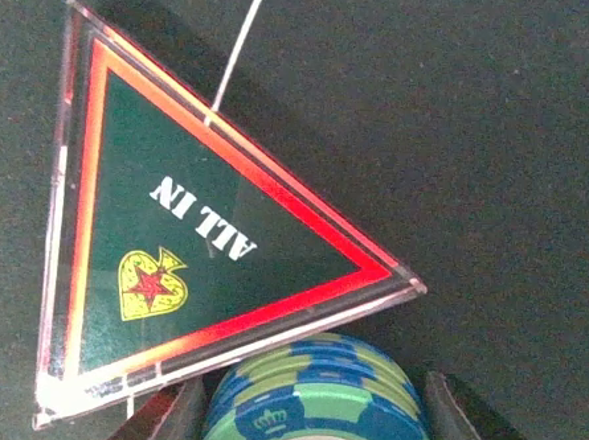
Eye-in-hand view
i need the depth for point (193, 272)
Roughly is fine. It's 86 mm away.
What's the range from the camera to point (286, 300)? Roughly is fine. It's roughly 86 mm from the lens.
What's the distance from my viewpoint to point (77, 275)? Roughly is fine. The depth is 88 mm.
For the log: distance between point (77, 275) and point (315, 303)? Roughly is fine. They're about 41 mm apart.
Does point (512, 418) lie beyond 180 mm of the camera? (yes/no) no
Is distance camera to point (315, 303) smaller than 70 mm? (yes/no) no
